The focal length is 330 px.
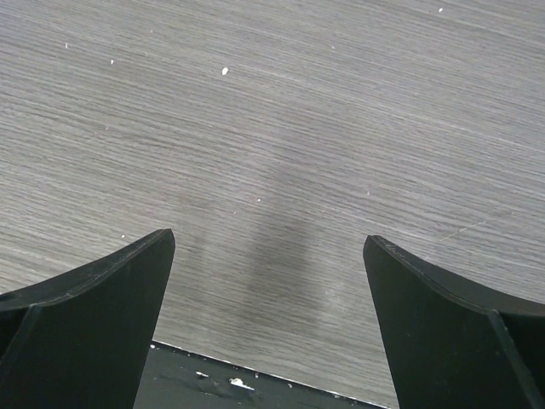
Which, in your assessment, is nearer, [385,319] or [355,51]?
[385,319]

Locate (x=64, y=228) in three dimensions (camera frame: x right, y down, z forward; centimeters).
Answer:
(-13.9, 1.6, 21.9)

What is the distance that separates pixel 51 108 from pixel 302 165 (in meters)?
0.179

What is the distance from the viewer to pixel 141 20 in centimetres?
24.1

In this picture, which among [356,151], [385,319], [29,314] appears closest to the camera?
[29,314]

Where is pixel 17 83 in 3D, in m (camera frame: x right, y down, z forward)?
(-0.179, -0.084, 0.230)

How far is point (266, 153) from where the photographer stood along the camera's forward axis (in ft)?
0.760

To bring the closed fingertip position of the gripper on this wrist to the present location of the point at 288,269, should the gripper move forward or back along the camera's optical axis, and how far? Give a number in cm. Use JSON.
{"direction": "forward", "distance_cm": 7.2}

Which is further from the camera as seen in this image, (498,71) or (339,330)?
(498,71)

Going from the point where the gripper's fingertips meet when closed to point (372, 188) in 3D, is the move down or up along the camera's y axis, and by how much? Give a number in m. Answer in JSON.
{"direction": "up", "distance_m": 0.029}

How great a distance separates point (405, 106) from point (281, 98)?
91mm

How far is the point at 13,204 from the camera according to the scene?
0.219 metres

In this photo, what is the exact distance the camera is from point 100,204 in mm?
222

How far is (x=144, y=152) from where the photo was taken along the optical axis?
0.747ft

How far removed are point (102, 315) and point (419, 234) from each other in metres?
0.202

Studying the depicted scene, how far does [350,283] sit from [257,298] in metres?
0.063

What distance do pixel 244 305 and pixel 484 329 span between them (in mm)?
168

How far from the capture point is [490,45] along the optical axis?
0.824ft

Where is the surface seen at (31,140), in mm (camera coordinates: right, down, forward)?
(-165, -44, 226)

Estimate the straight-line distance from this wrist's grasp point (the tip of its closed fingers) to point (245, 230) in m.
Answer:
0.076

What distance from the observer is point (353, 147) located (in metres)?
0.235

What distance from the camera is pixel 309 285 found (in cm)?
22.1

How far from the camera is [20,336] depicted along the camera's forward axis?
61 mm

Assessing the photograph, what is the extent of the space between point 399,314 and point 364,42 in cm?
21.0

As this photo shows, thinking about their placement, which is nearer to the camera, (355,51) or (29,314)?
(29,314)

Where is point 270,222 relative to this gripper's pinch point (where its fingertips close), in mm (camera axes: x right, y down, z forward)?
(0, -5, 76)

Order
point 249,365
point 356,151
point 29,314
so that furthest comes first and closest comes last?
point 356,151
point 249,365
point 29,314
